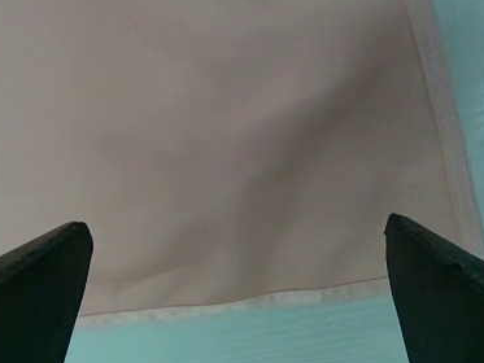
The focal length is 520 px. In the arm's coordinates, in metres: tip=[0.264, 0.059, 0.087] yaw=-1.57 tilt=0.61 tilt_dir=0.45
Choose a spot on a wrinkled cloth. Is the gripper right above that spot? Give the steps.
Wrinkled cloth: pixel (149, 44)
Going straight down, the gripper lands at: (289, 158)
Error right in the image: about -0.058 m
Error up in the image: about 0.045 m
Image right, in the arm's axes = (cos(yaw), sin(yaw)) = (cos(-1.57), sin(-1.57)) = (0.001, -1.000)
Image up, in the arm's axes = (-sin(yaw), cos(yaw)) = (1.000, 0.001)
Move = error right * image right + error up * image up = -0.058 * (0.001, -1.000) + 0.045 * (1.000, 0.001) = (0.045, 0.058) m
Target = tip + move = (0.264, 0.059) + (0.045, 0.058) = (0.309, 0.117) m
Distance to move = sqrt(0.045^2 + 0.058^2) = 0.073 m
Lined up (within 0.02 m)? 0.073 >= 0.02, so no
